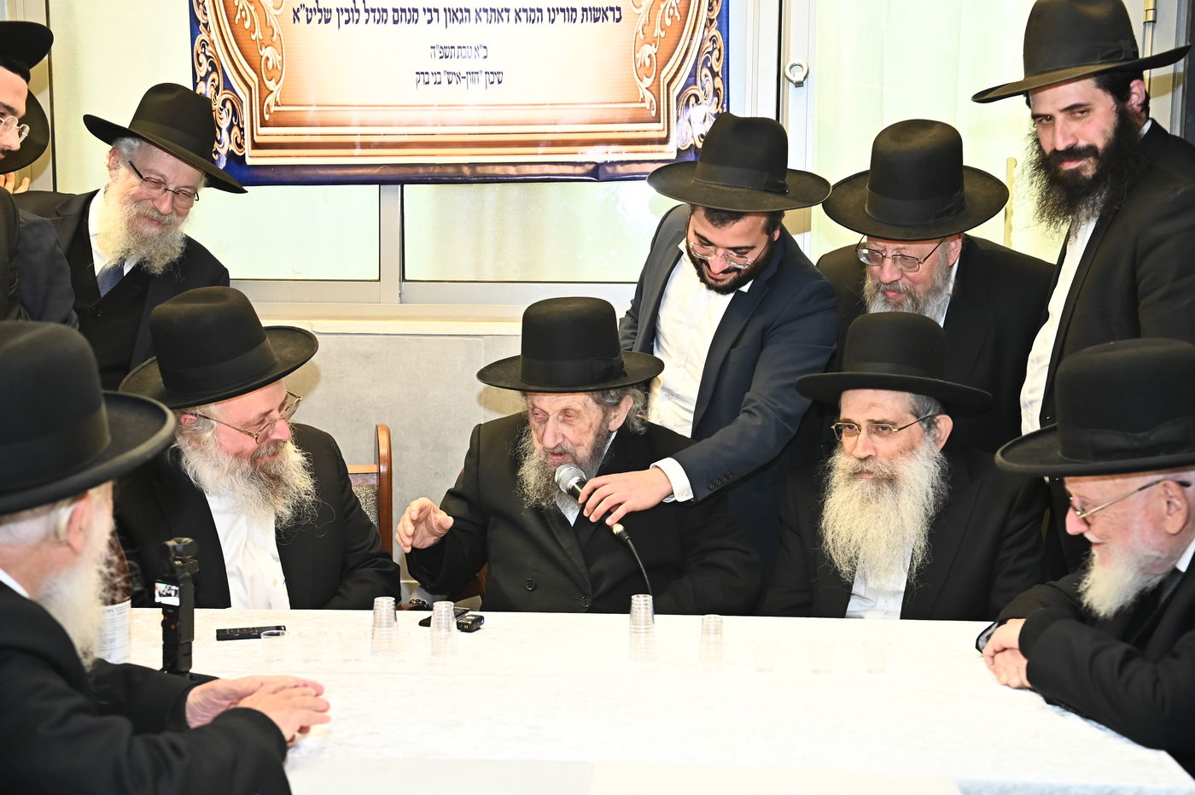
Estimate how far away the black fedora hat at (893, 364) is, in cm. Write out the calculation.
Endpoints: (795, 384), (991, 403)
Physical size ≈ 33.6 cm
Apparent size = √((991 - 795)² + (403 - 384)²) = 197 px
Focal length ≈ 1730 px
Depth = focal length × physical size / apparent size = 1730 × 33.6 / 197 = 295.1 cm
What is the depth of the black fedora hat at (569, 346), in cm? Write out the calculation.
Endpoints: (478, 371), (662, 370)
Physical size ≈ 32.0 cm
Apparent size = √((662 - 478)² + (371 - 370)²) = 184 px
Depth = focal length × physical size / apparent size = 1730 × 32.0 / 184 = 300.9 cm
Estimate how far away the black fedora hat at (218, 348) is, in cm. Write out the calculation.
Endpoints: (120, 389), (317, 342)
Physical size ≈ 35.6 cm
Apparent size = √((317 - 120)² + (389 - 342)²) = 203 px
Depth = focal length × physical size / apparent size = 1730 × 35.6 / 203 = 303.4 cm
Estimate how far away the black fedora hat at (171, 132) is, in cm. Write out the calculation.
Endpoints: (84, 122), (245, 191)
Physical size ≈ 31.8 cm
Apparent size = √((245 - 84)² + (191 - 122)²) = 175 px
Depth = focal length × physical size / apparent size = 1730 × 31.8 / 175 = 314.4 cm
